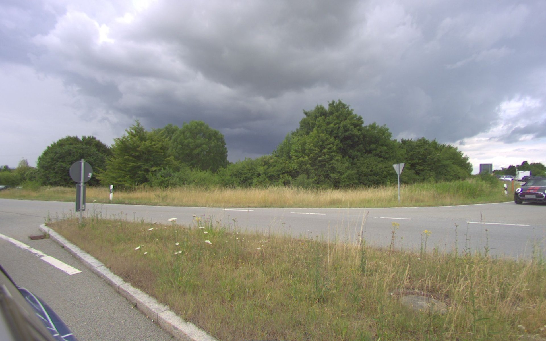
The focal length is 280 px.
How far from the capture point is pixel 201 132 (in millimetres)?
32870

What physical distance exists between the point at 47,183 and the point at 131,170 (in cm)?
1830

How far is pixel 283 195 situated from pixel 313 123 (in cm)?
1634

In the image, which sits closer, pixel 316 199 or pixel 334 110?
pixel 316 199

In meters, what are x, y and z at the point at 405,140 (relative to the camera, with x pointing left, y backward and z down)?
(-17.49, -36.41, -3.58)

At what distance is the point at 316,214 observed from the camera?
1103 cm

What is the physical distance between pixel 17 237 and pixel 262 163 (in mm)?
22260

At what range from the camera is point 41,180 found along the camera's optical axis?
35174 mm

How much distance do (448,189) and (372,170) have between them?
9080 mm

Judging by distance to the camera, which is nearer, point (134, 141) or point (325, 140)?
point (134, 141)

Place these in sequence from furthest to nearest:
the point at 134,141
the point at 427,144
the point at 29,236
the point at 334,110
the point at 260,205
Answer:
the point at 427,144 > the point at 334,110 > the point at 134,141 > the point at 260,205 > the point at 29,236

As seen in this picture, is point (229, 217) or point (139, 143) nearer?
point (229, 217)

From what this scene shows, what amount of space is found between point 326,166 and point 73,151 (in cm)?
3444

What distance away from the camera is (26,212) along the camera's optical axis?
38.0 feet

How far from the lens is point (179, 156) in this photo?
1240 inches

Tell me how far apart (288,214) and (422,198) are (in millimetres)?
10445

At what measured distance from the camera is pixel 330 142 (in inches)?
1112

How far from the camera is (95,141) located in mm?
47152

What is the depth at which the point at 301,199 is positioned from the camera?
17999mm

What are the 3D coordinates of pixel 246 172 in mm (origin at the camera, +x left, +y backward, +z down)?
(2154, -27054, 263)

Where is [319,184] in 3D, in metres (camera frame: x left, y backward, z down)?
(-4.82, -26.94, 1.41)

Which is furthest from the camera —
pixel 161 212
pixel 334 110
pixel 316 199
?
pixel 334 110

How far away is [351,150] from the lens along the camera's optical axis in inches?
1205
